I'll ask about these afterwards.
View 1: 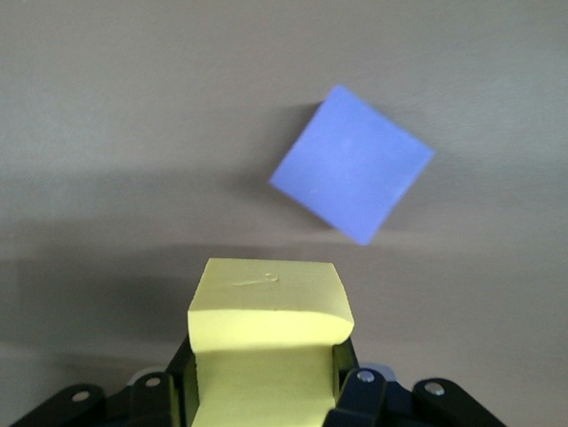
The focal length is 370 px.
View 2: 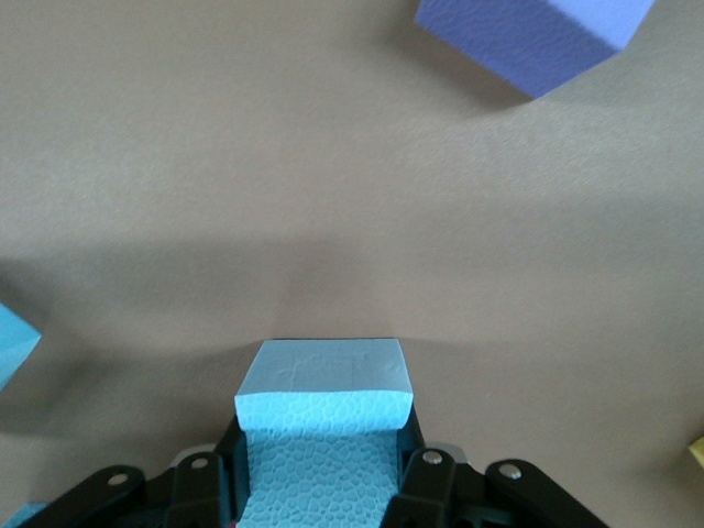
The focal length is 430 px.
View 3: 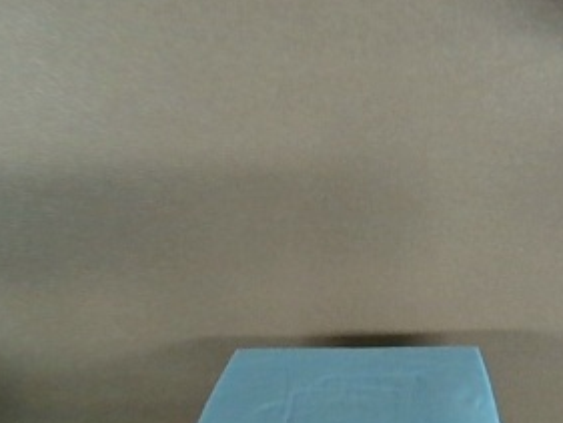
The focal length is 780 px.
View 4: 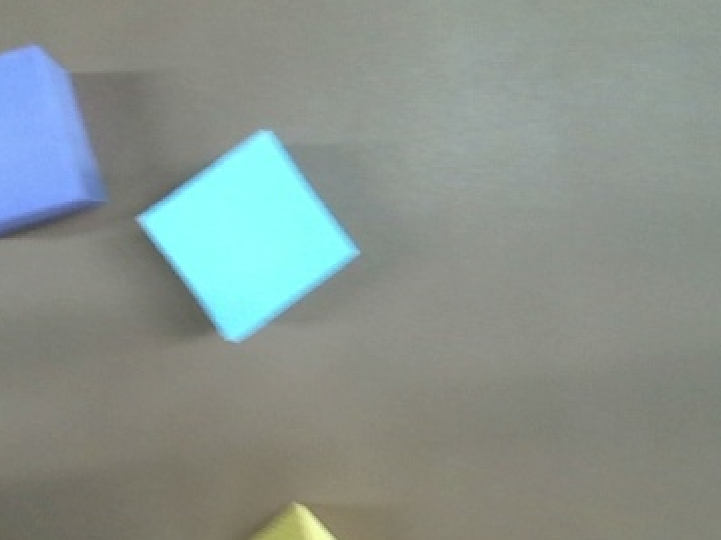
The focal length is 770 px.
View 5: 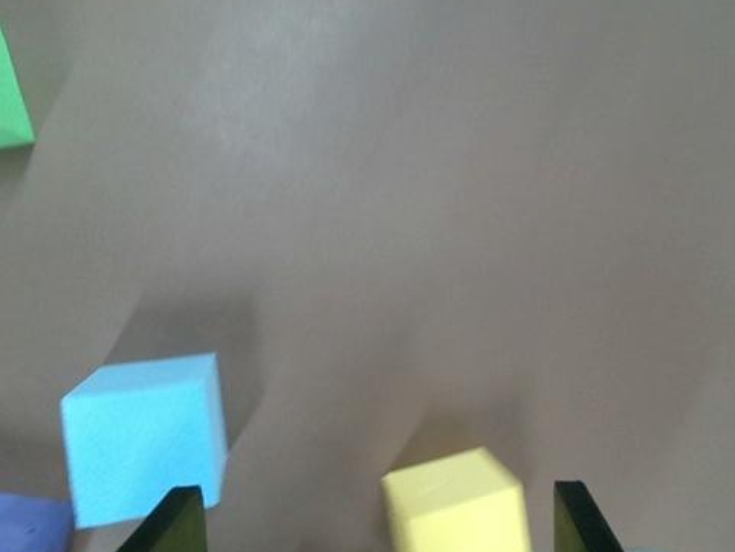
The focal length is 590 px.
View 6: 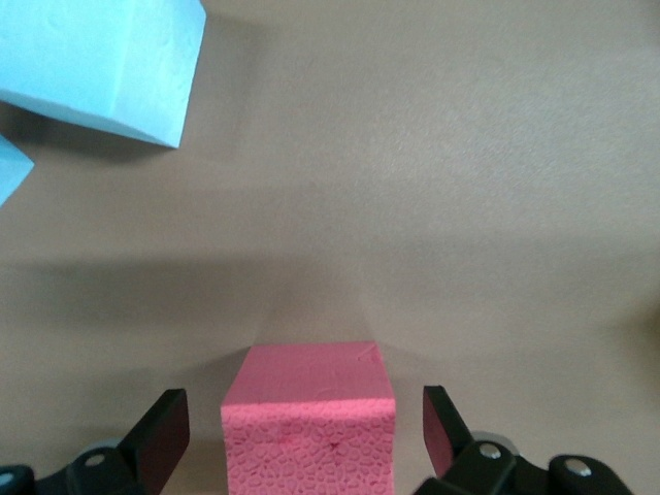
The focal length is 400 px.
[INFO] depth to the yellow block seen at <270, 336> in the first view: 14 centimetres.
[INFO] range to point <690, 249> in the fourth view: 39 centimetres.
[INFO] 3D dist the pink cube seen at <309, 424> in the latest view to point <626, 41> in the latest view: 21 centimetres.
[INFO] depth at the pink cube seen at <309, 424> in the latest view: 13 centimetres.
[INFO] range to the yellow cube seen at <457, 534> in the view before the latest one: 30 centimetres.
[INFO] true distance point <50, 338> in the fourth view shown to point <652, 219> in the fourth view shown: 29 centimetres.
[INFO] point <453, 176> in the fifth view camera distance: 35 centimetres.
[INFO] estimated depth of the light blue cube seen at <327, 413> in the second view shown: 13 centimetres.
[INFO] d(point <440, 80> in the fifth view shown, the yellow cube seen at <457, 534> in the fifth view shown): 25 centimetres.
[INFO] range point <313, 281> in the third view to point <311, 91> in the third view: 5 centimetres.
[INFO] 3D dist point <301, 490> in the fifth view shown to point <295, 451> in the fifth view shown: 2 centimetres.
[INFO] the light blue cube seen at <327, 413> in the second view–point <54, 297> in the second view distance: 14 centimetres.
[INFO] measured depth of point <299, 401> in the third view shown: 15 centimetres.
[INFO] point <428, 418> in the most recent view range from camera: 14 centimetres.
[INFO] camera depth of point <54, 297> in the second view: 19 centimetres.
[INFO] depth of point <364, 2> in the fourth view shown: 35 centimetres.
